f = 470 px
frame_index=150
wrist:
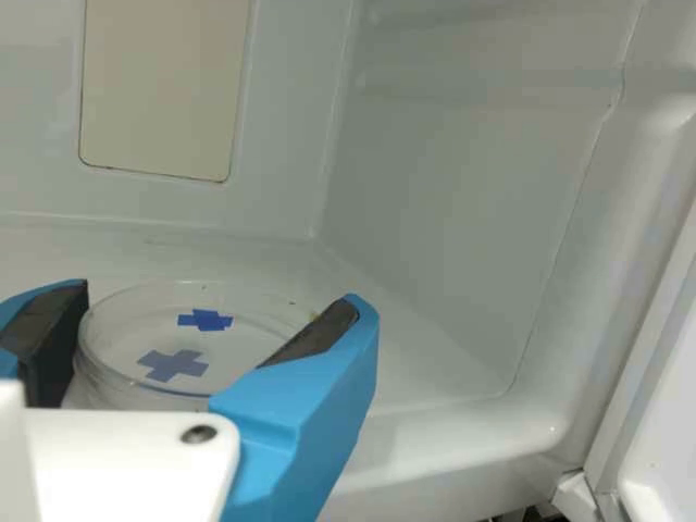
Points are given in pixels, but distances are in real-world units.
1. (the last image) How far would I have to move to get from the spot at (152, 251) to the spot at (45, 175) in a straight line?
9.2 cm
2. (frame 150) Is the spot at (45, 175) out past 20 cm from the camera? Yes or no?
yes
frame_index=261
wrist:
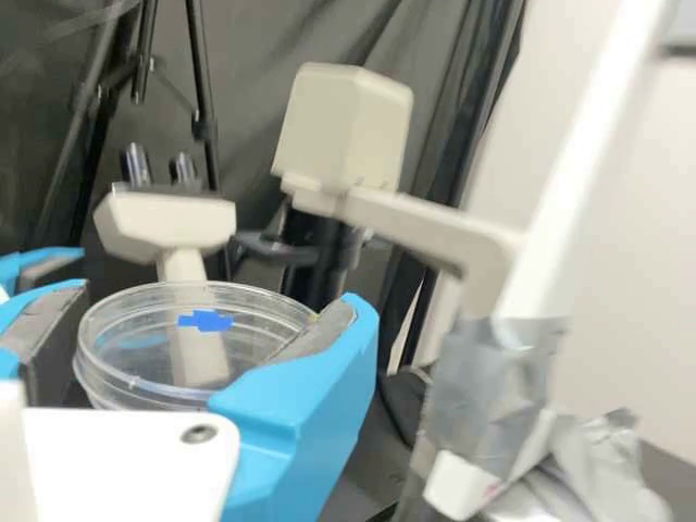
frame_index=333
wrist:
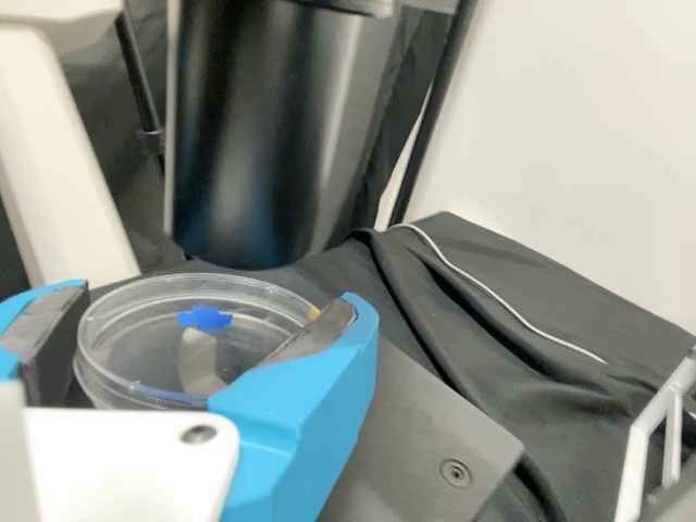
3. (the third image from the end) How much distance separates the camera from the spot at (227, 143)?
36.8 cm
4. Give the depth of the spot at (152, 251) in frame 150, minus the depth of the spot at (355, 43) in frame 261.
-58.6 cm
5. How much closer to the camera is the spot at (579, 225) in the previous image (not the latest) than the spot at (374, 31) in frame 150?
14.7 cm
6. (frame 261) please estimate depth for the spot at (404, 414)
78.2 cm
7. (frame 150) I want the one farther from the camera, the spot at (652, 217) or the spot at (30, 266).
the spot at (30, 266)
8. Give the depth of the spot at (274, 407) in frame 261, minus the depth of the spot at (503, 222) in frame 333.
-79.7 cm
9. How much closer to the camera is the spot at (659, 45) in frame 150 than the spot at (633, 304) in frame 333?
57.4 cm
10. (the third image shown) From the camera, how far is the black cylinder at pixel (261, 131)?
11.2 cm
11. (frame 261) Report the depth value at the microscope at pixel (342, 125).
28.3 cm
